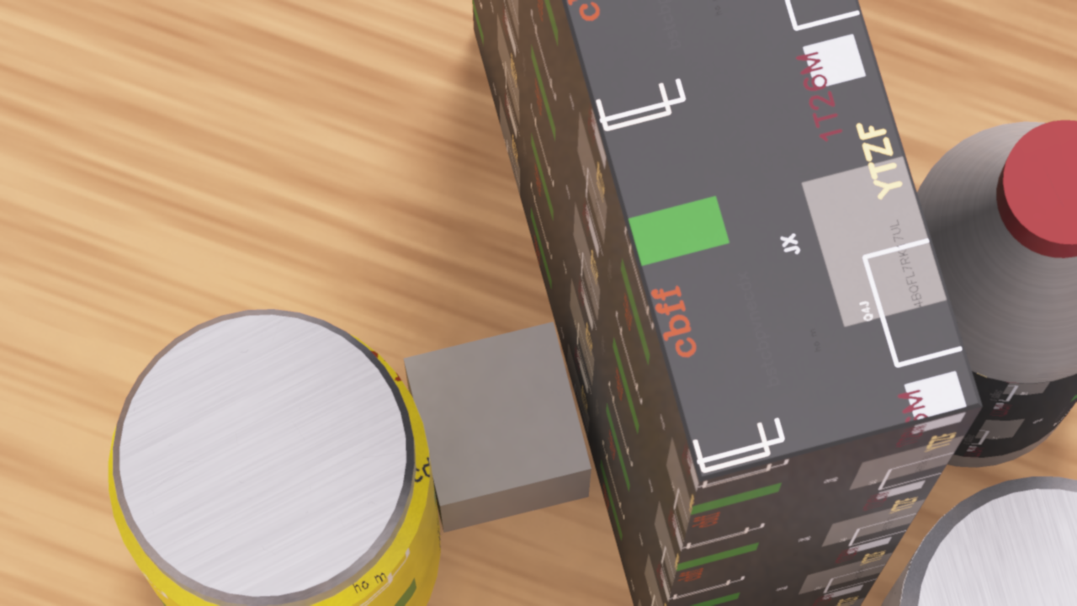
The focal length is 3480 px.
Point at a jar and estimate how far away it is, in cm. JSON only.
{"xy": [275, 470], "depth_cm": 84.3}
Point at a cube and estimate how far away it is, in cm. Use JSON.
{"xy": [500, 427], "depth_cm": 94.2}
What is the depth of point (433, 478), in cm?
93.9
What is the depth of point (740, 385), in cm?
69.9
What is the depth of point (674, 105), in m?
0.71
